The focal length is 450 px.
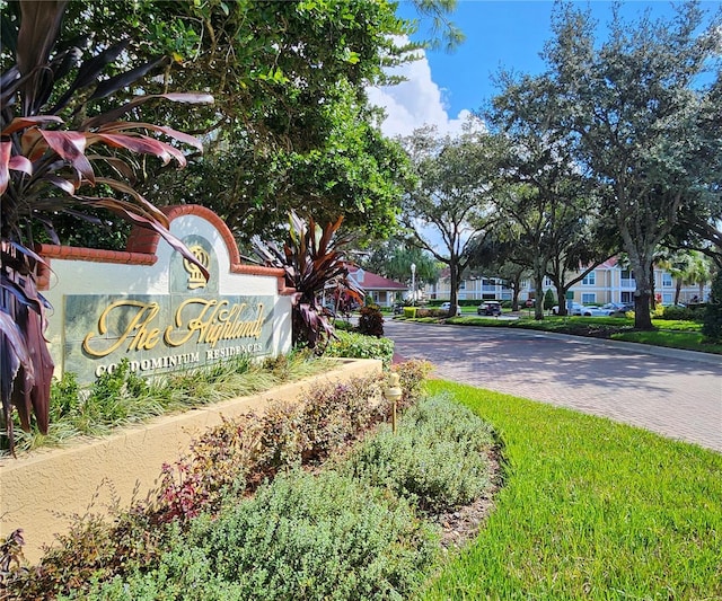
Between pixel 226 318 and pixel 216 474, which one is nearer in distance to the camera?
pixel 216 474

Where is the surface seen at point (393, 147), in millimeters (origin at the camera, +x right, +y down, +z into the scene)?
(627, -2993, 8695)

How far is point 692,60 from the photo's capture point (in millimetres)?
14836

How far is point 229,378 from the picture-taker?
466 cm

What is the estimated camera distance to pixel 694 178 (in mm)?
14070

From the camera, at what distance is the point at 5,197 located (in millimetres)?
2775

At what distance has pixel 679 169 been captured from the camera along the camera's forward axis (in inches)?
539

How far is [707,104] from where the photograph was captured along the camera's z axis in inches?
563

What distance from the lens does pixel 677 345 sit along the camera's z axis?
14.8 metres

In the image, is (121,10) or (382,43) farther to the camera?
(382,43)

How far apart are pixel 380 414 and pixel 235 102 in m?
4.31

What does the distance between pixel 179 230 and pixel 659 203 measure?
19122mm

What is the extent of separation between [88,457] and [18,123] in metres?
2.02

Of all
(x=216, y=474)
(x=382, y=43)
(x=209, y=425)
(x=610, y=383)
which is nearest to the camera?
(x=216, y=474)

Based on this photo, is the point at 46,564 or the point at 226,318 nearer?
the point at 46,564

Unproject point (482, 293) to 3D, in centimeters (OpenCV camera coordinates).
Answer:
(2018, -113, 7419)

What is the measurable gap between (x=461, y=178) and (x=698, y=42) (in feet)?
32.1

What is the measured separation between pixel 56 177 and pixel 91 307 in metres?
1.16

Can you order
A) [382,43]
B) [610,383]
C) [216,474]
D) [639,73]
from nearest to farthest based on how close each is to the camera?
[216,474] < [382,43] < [610,383] < [639,73]

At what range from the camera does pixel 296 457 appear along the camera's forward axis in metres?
4.06

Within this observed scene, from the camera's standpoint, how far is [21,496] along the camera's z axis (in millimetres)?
2533

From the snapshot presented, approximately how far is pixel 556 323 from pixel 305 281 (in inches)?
749

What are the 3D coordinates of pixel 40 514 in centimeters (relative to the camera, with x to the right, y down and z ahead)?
(-190, 127, 263)
